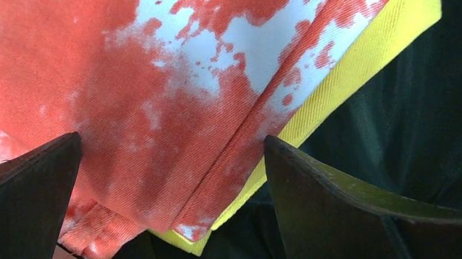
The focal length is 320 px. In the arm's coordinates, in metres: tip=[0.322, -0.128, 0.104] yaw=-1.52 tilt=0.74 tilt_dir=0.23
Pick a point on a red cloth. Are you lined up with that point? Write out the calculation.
Red cloth: pixel (151, 36)
Going straight down, the gripper lands at: (170, 140)
Error right in the picture ≈ -0.012 m
Error up in the picture ≈ 0.049 m
Picture right, in the arm's axes = (cos(yaw), sin(yaw)) = (cos(-1.52), sin(-1.52)) = (0.051, -0.999)
Picture up, in the arm's axes = (-sin(yaw), cos(yaw)) = (0.999, 0.051)
Move = error right · picture right + error up · picture up = -0.012 · (0.051, -0.999) + 0.049 · (0.999, 0.051) = (0.048, 0.014) m
New position = tip + move = (0.322, -0.128) + (0.048, 0.014) = (0.370, -0.114) m
Distance to move = √(0.048² + 0.014²) = 0.050 m
Lined up (within 0.02 m)? 0.050 ≥ 0.02, so no
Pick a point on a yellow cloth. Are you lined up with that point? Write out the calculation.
Yellow cloth: pixel (412, 12)
Going straight down, the gripper lands at: (170, 140)
Error right in the picture ≈ 0.113 m
Error up in the picture ≈ 0.061 m
Picture right, in the arm's axes = (cos(yaw), sin(yaw)) = (cos(-1.52), sin(-1.52)) = (0.051, -0.999)
Picture up, in the arm's axes = (-sin(yaw), cos(yaw)) = (0.999, 0.051)
Move = error right · picture right + error up · picture up = 0.113 · (0.051, -0.999) + 0.061 · (0.999, 0.051) = (0.067, -0.110) m
New position = tip + move = (0.322, -0.128) + (0.067, -0.110) = (0.389, -0.238) m
Distance to move = √(0.067² + (-0.110)²) = 0.129 m
Lined up (within 0.02 m)? 0.129 ≥ 0.02, so no
